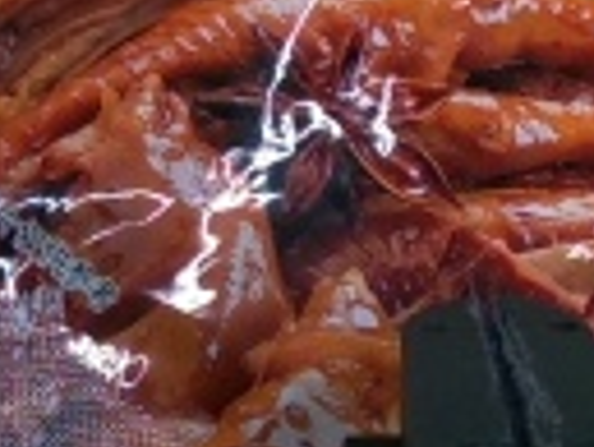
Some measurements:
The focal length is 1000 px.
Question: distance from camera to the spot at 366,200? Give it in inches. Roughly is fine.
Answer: 5

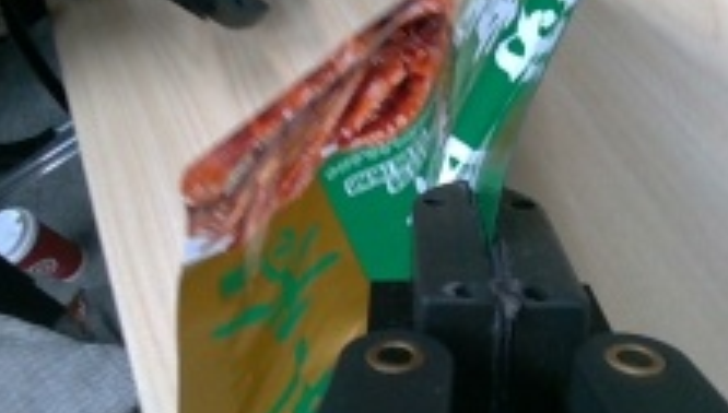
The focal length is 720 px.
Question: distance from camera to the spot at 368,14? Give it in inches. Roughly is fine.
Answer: 11

